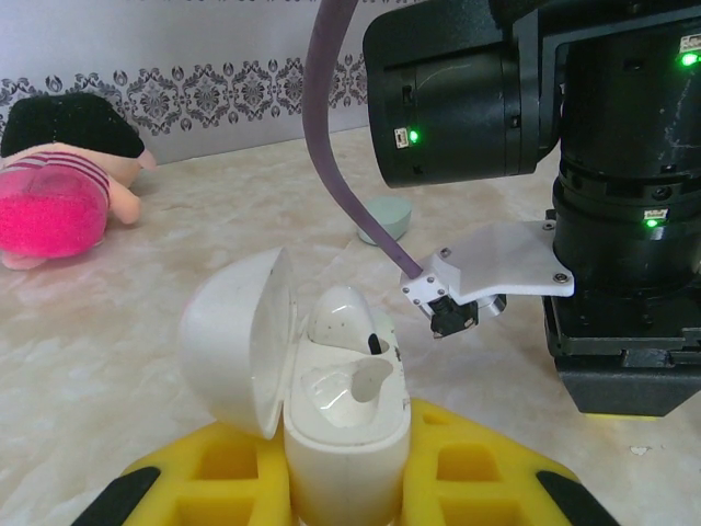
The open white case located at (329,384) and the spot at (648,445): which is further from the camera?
The spot at (648,445).
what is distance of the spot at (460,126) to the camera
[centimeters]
15.2 cm.
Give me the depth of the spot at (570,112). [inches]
6.2 in.
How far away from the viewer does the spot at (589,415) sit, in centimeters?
24.2 cm.
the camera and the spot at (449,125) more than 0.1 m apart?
Yes.
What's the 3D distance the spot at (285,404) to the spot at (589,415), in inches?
9.4 in.
